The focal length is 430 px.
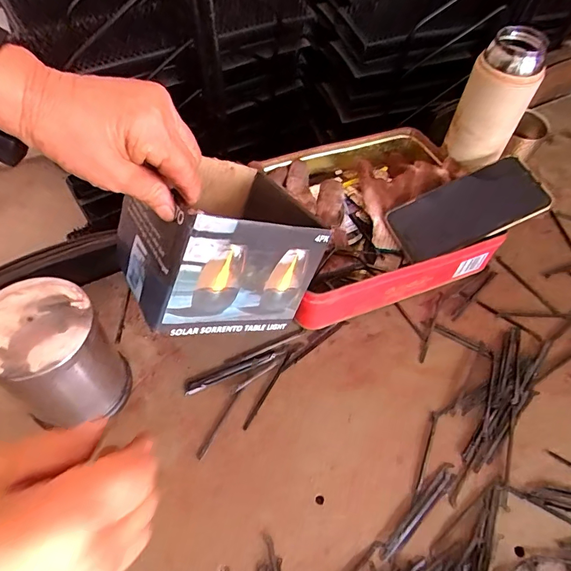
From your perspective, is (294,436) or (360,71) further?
(360,71)

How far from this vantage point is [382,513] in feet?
1.095

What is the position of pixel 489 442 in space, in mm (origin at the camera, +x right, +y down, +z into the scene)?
(173, 133, 366)

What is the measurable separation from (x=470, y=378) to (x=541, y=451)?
79mm

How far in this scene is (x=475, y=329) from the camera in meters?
0.434

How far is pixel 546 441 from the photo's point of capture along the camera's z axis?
369 millimetres

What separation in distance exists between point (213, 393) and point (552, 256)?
15.88 inches

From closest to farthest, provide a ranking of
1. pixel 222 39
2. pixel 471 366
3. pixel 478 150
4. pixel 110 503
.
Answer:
1. pixel 110 503
2. pixel 471 366
3. pixel 478 150
4. pixel 222 39

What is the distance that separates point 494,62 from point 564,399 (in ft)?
1.048

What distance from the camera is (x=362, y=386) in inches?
15.47

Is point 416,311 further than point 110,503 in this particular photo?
Yes

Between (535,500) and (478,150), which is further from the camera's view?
(478,150)

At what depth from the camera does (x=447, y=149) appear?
19.87 inches

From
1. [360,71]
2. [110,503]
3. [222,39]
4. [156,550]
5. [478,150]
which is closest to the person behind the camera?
[110,503]

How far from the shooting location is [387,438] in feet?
1.210

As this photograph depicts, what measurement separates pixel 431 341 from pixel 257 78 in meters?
1.011

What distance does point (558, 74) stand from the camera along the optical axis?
61.3 centimetres

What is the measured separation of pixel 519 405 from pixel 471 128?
29.2 centimetres

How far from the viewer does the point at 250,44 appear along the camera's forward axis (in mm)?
1067

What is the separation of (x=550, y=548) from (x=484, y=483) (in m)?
0.059

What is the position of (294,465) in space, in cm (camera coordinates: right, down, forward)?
(0.8, 14.5, 34.7)

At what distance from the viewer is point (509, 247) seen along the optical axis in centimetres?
49.9

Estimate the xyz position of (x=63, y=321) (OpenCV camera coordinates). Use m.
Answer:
(-0.161, 0.026, 0.313)
